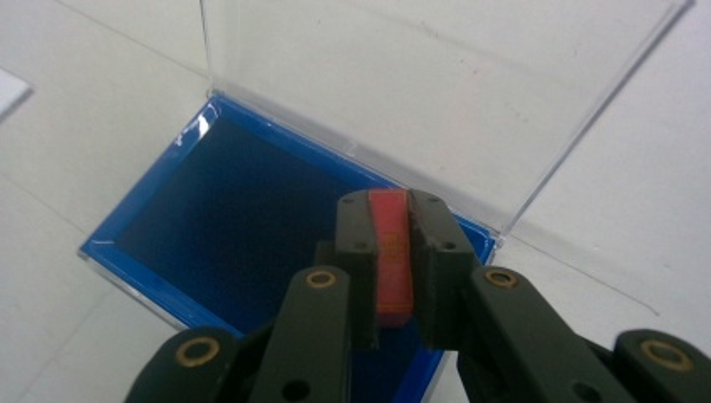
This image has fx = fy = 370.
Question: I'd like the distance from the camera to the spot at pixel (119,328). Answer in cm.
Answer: 14.0 cm

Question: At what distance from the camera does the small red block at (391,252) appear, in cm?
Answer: 9.7 cm

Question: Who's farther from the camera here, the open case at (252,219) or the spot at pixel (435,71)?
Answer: the spot at pixel (435,71)

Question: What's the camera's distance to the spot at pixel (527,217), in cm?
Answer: 15.1 cm

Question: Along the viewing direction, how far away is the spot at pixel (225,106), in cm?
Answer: 15.7 cm

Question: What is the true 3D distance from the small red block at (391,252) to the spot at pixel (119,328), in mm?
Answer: 116 mm

